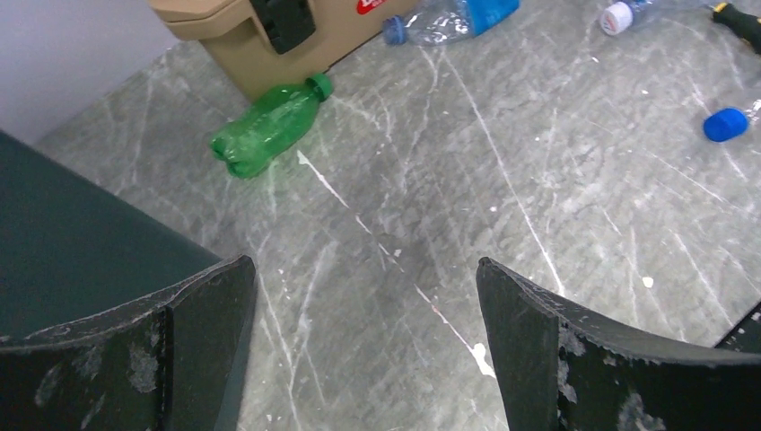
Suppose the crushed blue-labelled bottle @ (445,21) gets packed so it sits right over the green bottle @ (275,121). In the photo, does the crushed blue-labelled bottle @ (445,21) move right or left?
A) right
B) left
B

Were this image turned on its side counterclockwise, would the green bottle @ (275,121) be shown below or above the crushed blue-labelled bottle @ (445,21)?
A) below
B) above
A

